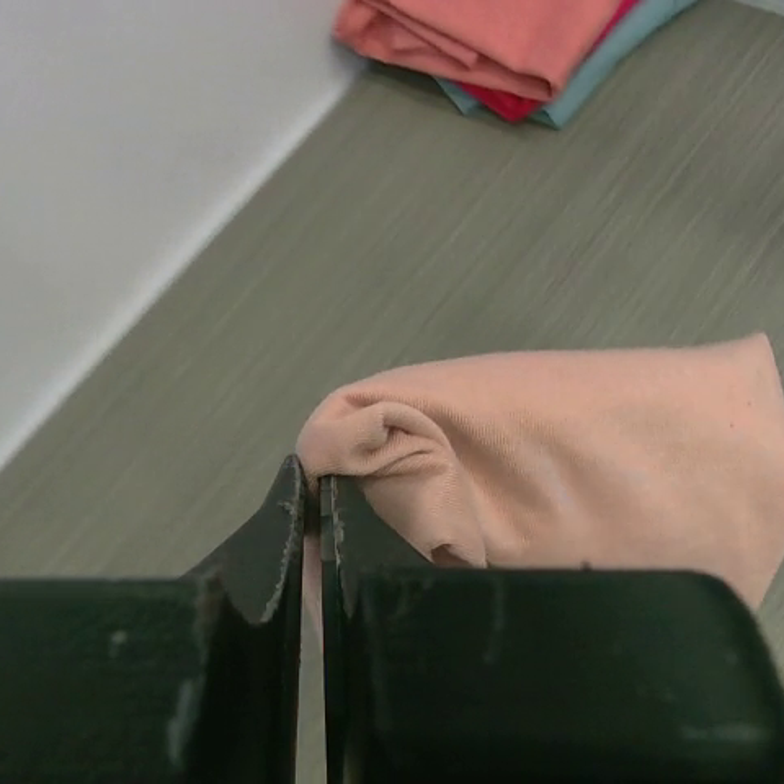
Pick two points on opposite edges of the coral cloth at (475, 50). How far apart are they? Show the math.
Actual size ≈ 22.4 cm
Opposite edges: (355, 50), (588, 50)
Apparent size = 588 - 355 = 233 px
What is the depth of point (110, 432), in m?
0.579
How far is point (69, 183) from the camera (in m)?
0.508
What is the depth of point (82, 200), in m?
0.525
